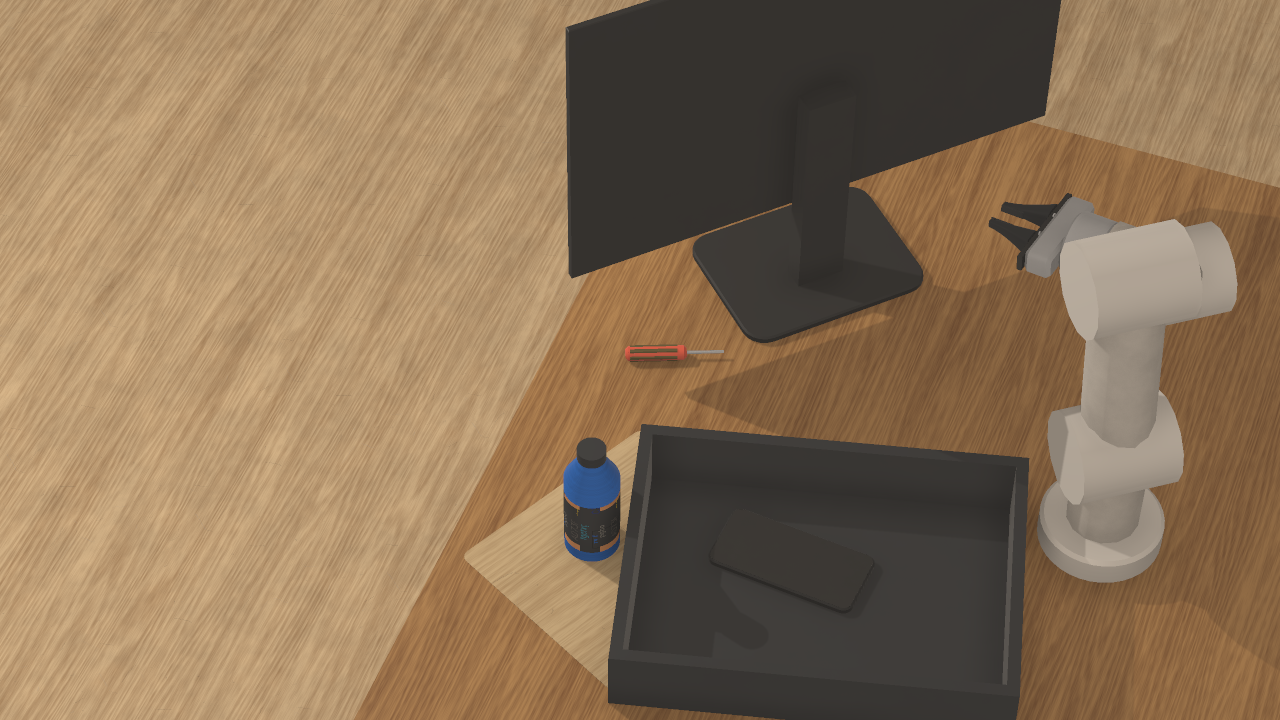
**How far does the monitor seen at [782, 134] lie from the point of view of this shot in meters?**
3.45 meters

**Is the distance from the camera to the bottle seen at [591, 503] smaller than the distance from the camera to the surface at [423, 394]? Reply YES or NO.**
YES

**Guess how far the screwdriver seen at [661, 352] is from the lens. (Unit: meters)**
3.53 meters

